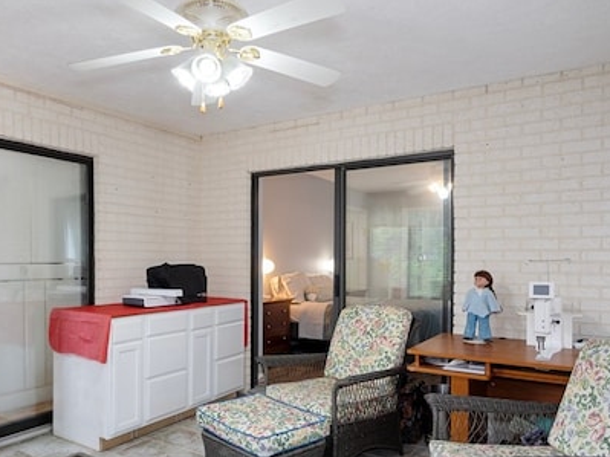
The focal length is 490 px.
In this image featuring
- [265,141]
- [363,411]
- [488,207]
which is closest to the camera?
[363,411]

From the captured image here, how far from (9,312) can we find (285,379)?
2046 millimetres

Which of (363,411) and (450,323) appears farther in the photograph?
(450,323)

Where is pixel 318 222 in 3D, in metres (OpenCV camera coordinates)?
(0.11, -0.05, 4.54)

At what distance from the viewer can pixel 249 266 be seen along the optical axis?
182 inches

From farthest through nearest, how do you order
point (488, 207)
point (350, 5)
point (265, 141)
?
point (265, 141)
point (488, 207)
point (350, 5)

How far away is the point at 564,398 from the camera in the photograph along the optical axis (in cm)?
233

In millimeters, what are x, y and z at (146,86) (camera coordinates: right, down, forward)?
(-1131, -1000, 3455)

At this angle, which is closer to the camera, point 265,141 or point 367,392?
point 367,392

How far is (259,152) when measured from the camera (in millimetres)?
4616

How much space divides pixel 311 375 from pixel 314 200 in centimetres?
170

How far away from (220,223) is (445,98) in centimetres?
228

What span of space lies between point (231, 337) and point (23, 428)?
1.75 meters

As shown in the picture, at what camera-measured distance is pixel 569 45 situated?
3.04 m

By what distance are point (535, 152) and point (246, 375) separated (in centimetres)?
294

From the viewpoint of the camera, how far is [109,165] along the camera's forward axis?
3.99 metres

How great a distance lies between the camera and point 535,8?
259cm

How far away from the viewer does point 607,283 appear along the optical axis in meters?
3.26

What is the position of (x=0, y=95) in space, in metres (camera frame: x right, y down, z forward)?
(-2.08, -0.91, 3.22)

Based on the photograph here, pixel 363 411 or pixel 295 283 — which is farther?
pixel 295 283

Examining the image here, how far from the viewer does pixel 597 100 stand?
133 inches

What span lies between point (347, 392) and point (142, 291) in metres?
1.78

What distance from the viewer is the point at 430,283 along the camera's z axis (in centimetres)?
395
